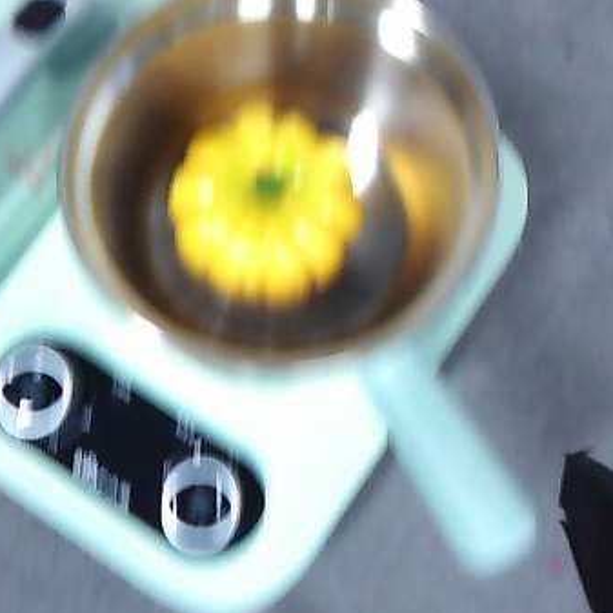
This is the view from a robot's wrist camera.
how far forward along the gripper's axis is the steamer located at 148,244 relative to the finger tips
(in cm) For the fingertips to be even with the steamer located at 148,244, the arm must advance 19.2cm.
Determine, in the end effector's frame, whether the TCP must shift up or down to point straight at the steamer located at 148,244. For pointing at the steamer located at 148,244, the required vertical shift in the end effector's frame is down.
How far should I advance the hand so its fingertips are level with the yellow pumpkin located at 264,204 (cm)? Measured along the approach axis, the fingertips are short of the yellow pumpkin located at 264,204 by 19.8cm.
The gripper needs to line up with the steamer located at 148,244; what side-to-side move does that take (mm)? The TCP must translate sideways to align with the steamer located at 148,244, by 42mm left.
